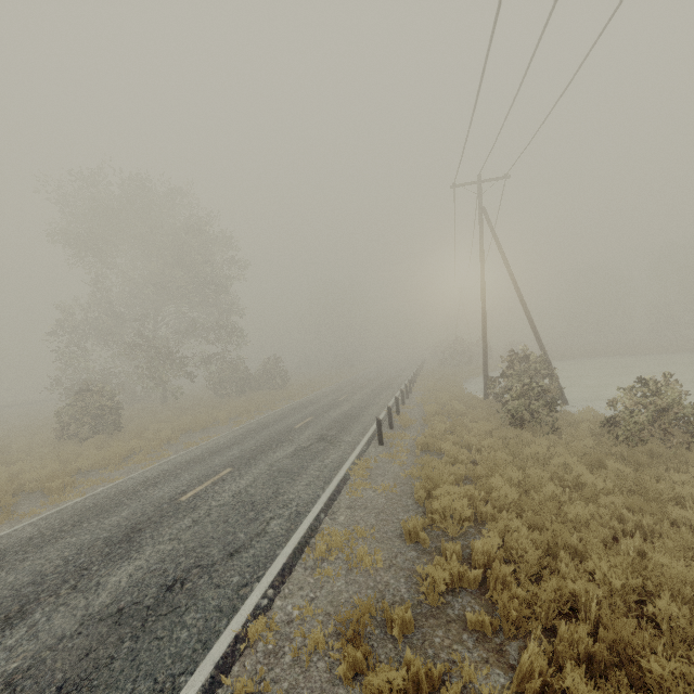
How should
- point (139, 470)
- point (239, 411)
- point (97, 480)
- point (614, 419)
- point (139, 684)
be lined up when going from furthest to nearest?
point (239, 411) → point (139, 470) → point (97, 480) → point (614, 419) → point (139, 684)

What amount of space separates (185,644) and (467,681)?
3.44 metres

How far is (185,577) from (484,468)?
6909 mm

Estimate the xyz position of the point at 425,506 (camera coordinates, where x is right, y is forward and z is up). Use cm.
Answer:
(163, 720, -332)

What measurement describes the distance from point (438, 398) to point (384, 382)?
11788 mm

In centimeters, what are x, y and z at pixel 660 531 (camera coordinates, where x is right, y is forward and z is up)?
(553, 612, -326)

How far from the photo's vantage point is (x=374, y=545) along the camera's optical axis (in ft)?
21.5

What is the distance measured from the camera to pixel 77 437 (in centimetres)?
1877

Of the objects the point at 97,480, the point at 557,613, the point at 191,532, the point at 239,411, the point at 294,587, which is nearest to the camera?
the point at 557,613

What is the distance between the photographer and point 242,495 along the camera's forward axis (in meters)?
8.84

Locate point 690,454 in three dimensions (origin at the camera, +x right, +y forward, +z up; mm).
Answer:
(8268, 8359, -2599)

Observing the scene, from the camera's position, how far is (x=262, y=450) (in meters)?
12.7

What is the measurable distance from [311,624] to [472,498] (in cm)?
446

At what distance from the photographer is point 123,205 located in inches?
947

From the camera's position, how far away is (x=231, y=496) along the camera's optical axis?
28.9 ft

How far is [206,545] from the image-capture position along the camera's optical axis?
6.62 meters

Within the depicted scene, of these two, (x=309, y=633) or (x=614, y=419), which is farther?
(x=614, y=419)

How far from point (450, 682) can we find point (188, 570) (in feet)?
14.3

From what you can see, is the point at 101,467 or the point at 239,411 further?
the point at 239,411

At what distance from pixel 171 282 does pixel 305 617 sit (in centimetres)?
2607

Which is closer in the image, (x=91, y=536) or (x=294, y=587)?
(x=294, y=587)

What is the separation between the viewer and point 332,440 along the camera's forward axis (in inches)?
526

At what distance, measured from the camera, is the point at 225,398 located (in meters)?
30.4
